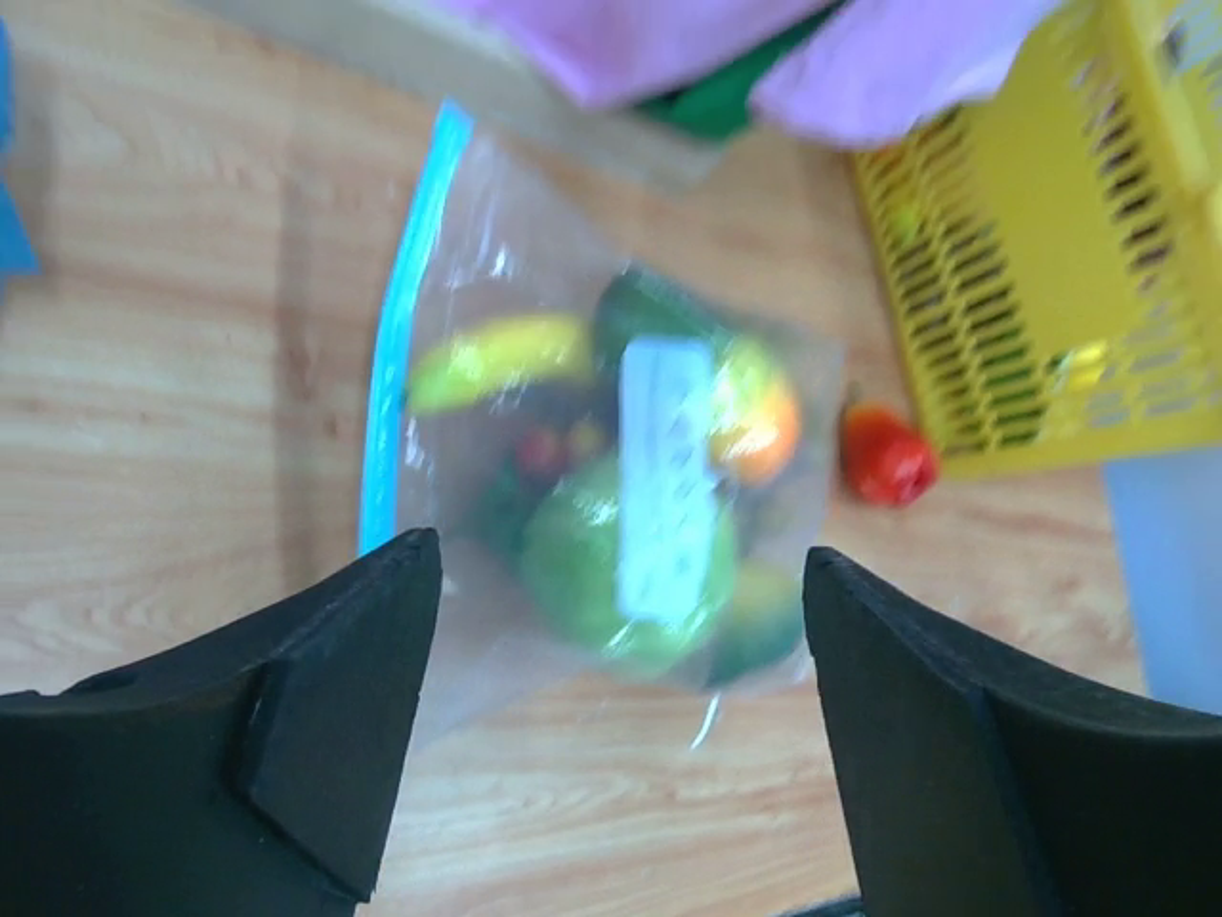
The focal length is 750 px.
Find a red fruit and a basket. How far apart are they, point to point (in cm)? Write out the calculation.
Red fruit: at (888, 463), depth ≈ 50.6 cm
Basket: at (1045, 220), depth ≈ 49.7 cm
Gap across the image ≈ 19.3 cm
Depth gap = 50.6 − 49.7 = 0.9 cm
Total distance = √(gap across the image² + depth gap²) = √(19.3² + 0.9²) = 19.3 cm
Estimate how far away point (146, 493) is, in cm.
30.6
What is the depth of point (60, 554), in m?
0.286
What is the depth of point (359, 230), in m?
0.385
